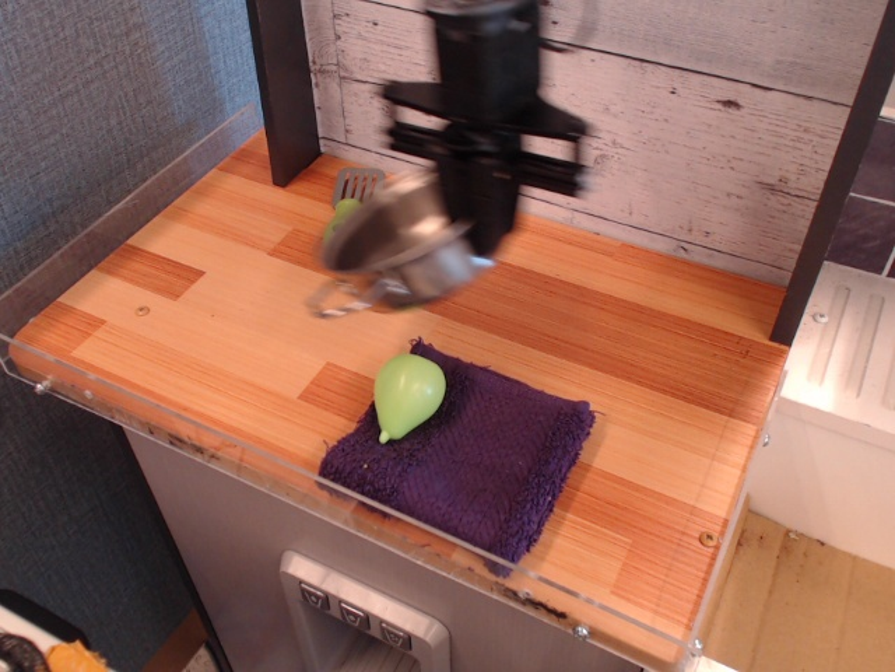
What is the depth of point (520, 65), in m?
0.354
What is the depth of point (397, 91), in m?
0.380
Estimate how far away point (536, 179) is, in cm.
36.1
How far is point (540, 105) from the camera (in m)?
0.360
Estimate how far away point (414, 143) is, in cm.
38.8
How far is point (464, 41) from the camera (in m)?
0.335
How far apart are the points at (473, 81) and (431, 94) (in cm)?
3.7
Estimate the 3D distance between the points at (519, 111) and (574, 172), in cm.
3.6
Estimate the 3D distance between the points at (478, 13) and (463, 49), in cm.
2.0
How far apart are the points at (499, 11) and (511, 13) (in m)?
0.006
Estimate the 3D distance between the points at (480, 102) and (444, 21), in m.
0.036
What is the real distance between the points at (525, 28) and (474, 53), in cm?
2.8
